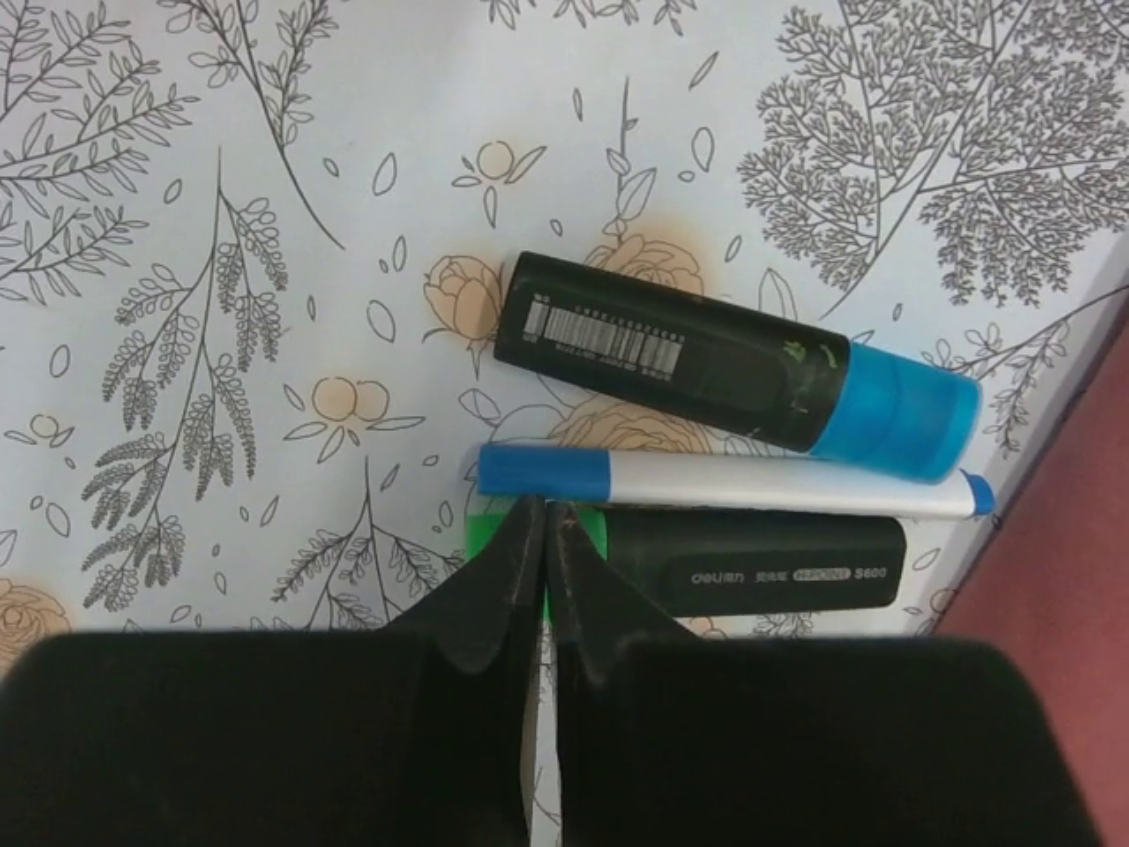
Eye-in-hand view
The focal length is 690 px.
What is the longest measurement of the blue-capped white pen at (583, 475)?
My estimate is 12.3 cm.

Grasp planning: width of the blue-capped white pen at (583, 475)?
About 1.1 cm across.

